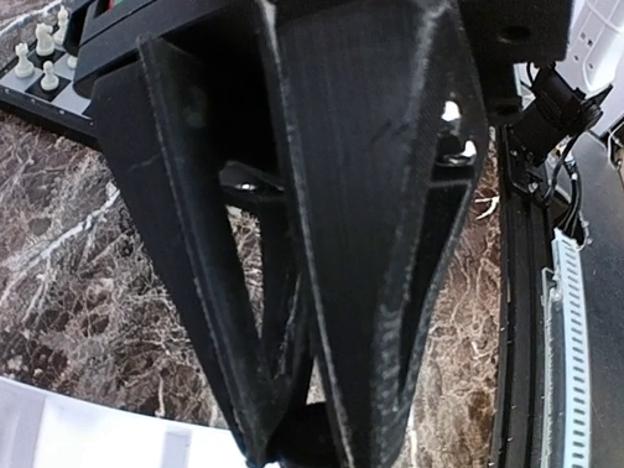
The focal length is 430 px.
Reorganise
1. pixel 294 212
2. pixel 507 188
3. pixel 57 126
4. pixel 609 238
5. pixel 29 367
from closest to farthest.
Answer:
1. pixel 294 212
2. pixel 29 367
3. pixel 57 126
4. pixel 507 188
5. pixel 609 238

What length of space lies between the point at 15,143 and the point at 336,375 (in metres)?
0.340

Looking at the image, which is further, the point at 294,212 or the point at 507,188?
the point at 507,188

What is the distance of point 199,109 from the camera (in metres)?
0.067

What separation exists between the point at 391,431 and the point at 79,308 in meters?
0.234

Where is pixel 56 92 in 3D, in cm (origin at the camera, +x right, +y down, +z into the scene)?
(-21.3, -11.9, 29.7)

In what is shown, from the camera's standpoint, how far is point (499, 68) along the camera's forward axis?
81mm

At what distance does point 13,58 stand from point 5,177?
153 millimetres

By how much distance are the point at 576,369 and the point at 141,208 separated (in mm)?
422

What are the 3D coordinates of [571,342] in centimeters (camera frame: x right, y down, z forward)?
(25.9, 10.7, 36.1)

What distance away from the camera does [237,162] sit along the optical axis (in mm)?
83

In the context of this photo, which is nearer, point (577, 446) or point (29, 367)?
point (29, 367)

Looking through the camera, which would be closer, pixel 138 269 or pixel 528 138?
pixel 138 269

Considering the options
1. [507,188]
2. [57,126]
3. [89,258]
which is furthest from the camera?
[507,188]

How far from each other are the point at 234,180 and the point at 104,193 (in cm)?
23.5

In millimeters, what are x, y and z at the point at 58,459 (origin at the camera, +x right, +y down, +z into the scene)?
(-143, 125, 186)

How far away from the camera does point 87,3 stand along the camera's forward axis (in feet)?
0.251

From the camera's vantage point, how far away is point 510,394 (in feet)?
1.015

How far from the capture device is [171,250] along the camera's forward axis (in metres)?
0.068

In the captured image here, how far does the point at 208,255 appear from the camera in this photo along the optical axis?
0.067 metres

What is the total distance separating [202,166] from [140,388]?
208mm

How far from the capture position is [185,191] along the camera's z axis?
64 millimetres

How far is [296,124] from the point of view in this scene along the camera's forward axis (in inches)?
2.01
